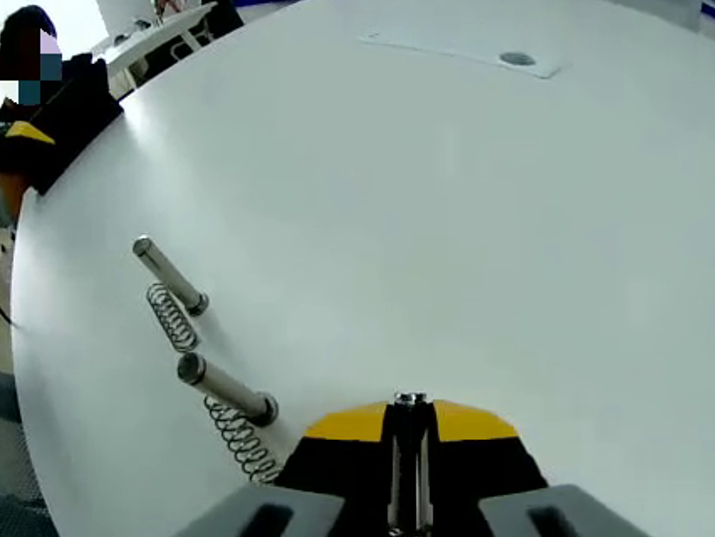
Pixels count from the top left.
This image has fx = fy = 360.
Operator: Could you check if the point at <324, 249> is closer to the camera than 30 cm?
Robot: yes
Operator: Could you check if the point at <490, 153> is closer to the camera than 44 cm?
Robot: yes
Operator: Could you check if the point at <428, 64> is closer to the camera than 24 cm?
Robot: no
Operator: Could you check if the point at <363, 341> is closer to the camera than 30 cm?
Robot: yes
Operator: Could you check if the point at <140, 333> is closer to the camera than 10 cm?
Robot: no
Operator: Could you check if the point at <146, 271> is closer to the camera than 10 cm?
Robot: no
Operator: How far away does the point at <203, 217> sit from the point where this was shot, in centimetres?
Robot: 25.0
